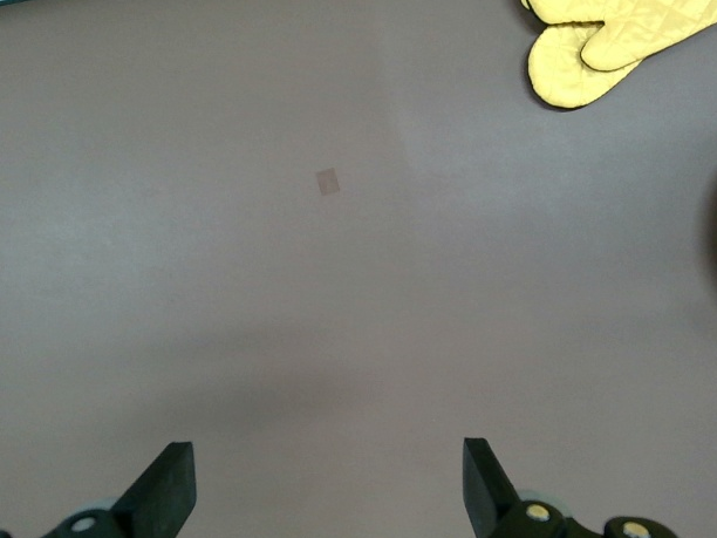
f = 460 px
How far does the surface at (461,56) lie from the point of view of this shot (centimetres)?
around 54cm

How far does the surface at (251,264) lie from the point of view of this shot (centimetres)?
around 57cm

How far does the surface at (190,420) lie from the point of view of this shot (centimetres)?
around 59cm

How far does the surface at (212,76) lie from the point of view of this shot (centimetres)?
around 56cm

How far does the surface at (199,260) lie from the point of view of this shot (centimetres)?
around 57cm

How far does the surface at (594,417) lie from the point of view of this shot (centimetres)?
around 56cm

